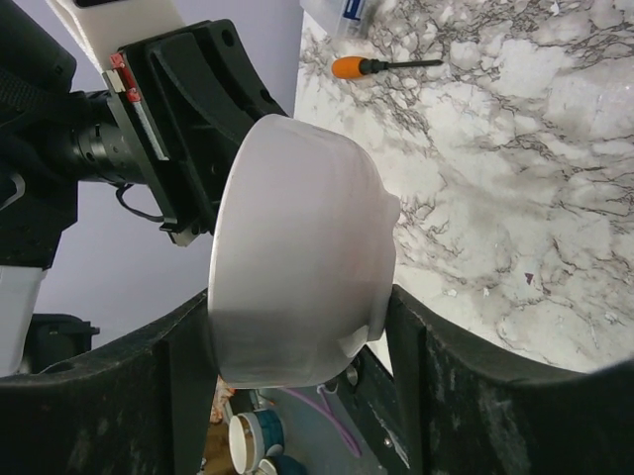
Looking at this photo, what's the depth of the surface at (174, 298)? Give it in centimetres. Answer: Around 81.0 centimetres.
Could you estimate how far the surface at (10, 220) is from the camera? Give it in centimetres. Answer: Estimated at 23.1 centimetres.
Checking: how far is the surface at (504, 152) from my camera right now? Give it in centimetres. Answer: About 31.6 centimetres from the camera.
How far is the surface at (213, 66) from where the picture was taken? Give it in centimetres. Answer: It's about 18.5 centimetres away.
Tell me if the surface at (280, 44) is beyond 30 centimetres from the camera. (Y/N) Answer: Y
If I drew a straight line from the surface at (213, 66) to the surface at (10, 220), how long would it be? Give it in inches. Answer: About 6.3 inches apart.
